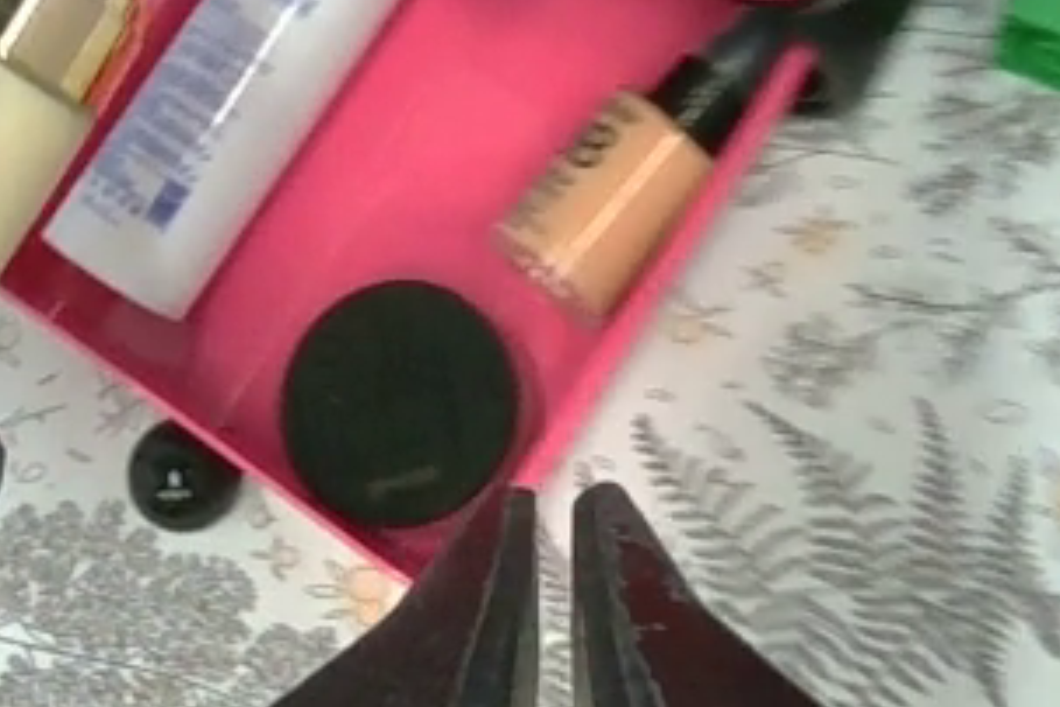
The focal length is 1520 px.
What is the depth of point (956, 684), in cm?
36.3
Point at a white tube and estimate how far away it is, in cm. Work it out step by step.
Location: (243, 85)
Edges: (180, 30), (313, 121)
Span in the image = sqrt((313 - 180)**2 + (121 - 30)**2) = 161 px
Actual span ~ 4.2 cm
Depth = focal length * actual span / span in the image = 1520 * 4.2 / 161 = 39.7 cm
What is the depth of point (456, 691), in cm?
9.5
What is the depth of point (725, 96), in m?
0.38
